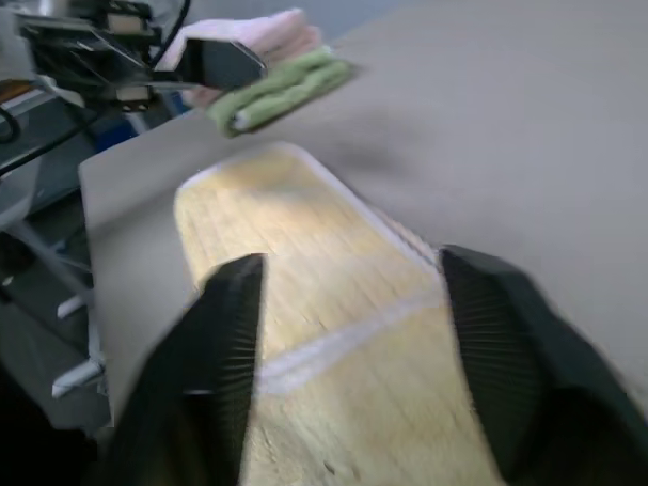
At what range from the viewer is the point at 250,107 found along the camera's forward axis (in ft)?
1.471

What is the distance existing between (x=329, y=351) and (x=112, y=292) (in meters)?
0.187

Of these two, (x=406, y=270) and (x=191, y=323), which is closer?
(x=191, y=323)

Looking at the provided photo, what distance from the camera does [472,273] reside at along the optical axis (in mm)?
85

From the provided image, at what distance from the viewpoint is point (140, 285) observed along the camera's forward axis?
290 mm

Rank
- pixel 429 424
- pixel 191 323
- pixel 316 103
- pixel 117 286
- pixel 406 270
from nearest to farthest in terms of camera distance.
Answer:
pixel 191 323 → pixel 429 424 → pixel 406 270 → pixel 117 286 → pixel 316 103

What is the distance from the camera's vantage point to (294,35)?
1.496 ft

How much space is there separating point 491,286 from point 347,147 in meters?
0.287

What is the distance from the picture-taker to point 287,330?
204 mm

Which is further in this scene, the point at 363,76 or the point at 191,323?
the point at 363,76

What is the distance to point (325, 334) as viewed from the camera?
7.77 inches

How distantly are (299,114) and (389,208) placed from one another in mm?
224

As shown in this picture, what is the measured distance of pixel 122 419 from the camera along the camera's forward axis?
0.194ft

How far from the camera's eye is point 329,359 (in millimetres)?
187

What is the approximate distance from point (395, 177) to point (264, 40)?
0.253 metres

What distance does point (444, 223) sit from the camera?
0.239 metres

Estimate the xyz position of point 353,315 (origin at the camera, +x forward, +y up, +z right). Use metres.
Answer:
(0.203, -0.035, 0.014)

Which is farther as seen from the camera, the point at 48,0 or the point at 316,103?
the point at 316,103

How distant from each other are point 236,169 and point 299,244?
0.122 metres

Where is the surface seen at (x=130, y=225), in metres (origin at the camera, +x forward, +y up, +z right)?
(0.367, 0.015, -0.171)

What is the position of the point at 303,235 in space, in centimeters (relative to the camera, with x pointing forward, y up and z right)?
(25.5, 0.5, -1.2)

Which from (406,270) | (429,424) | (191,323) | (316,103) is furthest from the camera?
(316,103)

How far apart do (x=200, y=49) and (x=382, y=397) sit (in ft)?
0.701
